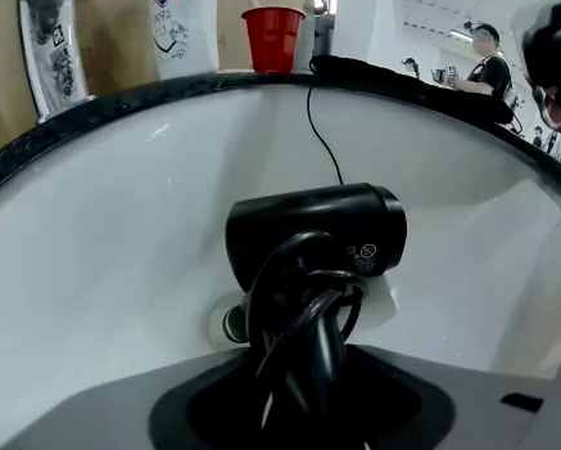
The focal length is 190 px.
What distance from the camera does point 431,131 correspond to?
6.56 inches

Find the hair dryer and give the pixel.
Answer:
(319,232)

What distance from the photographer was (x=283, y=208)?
11.6 centimetres

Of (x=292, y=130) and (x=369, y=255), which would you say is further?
(x=292, y=130)

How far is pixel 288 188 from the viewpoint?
8.96 inches

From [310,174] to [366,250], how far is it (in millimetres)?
135

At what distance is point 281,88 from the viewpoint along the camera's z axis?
0.216m

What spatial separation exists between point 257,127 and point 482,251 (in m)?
0.273

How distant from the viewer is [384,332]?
12.6 centimetres

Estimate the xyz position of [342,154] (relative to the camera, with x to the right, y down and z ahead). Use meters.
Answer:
(0.069, -0.082, 0.213)

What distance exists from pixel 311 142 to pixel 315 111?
0.037 meters

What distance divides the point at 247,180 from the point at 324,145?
0.098 m

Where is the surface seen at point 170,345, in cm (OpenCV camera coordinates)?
(-8.8, 9.0, 12.4)

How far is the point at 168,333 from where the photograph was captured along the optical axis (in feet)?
0.416

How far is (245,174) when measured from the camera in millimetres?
202

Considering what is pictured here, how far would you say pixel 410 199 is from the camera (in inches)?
7.19

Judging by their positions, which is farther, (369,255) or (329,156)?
(329,156)

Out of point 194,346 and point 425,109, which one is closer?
point 194,346
